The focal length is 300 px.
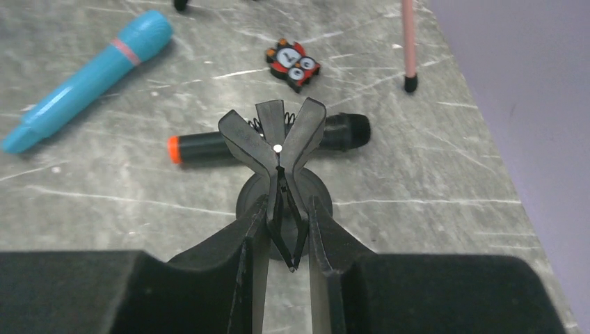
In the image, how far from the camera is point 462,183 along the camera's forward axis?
0.416m

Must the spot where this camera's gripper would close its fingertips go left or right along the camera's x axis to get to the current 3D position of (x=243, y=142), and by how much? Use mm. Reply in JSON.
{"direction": "left", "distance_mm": 21}

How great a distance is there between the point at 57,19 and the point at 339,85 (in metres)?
0.392

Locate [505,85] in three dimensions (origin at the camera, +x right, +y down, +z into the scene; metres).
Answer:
(0.283, -0.111, 0.413)

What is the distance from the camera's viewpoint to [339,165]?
1.305ft

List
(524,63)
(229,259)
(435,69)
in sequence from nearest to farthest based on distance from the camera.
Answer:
(229,259)
(524,63)
(435,69)

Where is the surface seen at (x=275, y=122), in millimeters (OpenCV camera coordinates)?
(-12, -21, 145)

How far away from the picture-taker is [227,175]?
37.4 centimetres

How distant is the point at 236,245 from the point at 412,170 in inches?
14.47

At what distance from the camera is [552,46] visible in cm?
35.0

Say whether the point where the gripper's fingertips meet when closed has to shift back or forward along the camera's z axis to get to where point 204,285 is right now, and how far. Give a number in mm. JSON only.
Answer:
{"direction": "back", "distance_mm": 95}

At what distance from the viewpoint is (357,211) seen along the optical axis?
1.260ft

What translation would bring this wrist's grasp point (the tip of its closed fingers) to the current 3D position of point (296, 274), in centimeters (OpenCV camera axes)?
(0.1, 10.8, 20.3)

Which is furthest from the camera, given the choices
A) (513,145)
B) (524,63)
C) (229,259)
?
(513,145)

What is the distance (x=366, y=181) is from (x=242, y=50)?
0.826 feet

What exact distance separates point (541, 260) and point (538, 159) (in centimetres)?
13.6

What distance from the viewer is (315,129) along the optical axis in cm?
14.2

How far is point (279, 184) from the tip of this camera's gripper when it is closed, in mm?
17

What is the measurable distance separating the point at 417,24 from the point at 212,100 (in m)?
0.349

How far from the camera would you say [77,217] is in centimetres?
33.7

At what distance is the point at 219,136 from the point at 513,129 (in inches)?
15.58

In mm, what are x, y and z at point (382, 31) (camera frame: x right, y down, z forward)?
(128, -210, 471)

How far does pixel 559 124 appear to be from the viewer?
0.358 meters

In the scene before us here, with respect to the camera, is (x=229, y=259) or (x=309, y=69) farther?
(x=309, y=69)

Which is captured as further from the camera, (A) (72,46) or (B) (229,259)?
(A) (72,46)

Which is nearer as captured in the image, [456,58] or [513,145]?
[513,145]

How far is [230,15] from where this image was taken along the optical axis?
44.1cm
